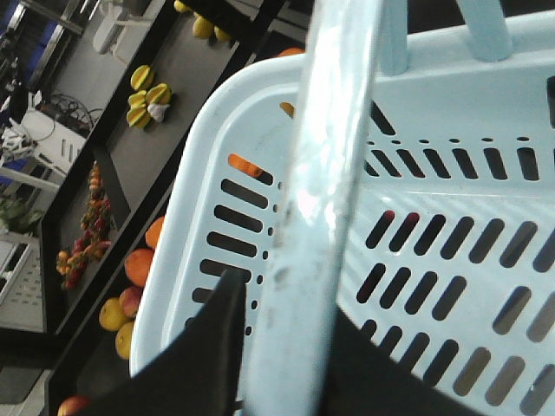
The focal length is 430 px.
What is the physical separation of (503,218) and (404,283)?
3.03 inches

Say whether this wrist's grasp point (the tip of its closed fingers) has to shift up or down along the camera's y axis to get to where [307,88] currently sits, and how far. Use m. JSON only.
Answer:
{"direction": "up", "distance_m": 0.050}

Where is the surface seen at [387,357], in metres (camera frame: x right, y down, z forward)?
(0.021, 0.030, 0.076)

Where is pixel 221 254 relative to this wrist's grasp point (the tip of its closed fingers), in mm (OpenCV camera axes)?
(-29, 10, 145)

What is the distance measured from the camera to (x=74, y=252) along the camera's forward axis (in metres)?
1.499

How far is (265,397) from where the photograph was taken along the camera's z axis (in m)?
0.073

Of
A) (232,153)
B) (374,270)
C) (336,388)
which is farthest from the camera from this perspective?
(374,270)

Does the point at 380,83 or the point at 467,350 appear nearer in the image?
the point at 380,83

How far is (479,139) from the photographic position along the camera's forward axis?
9.21 inches

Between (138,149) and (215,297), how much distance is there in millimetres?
1436

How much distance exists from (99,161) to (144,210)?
0.554 m

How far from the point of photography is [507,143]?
0.230 m

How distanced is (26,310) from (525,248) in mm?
2048

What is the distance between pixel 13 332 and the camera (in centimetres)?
113.6

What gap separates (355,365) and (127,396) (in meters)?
0.037

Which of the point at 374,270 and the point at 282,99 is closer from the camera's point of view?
the point at 282,99

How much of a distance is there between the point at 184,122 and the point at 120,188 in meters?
0.369

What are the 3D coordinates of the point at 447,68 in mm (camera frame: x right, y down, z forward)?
(78, -53, 189)

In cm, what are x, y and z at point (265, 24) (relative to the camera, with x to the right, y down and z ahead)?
(-0.7, -39.0, 101.5)

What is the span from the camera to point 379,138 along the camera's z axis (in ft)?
0.869

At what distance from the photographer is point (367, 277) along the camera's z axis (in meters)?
0.319

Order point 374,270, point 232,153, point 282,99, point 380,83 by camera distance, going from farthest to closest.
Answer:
point 374,270
point 232,153
point 282,99
point 380,83

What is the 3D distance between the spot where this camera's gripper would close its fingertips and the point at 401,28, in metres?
0.122

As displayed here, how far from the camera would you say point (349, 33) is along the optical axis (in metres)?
0.085

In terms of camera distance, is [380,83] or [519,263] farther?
[519,263]

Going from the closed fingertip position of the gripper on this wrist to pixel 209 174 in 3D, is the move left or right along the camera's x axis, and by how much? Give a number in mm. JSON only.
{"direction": "left", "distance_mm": 35}

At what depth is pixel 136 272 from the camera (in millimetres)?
1016
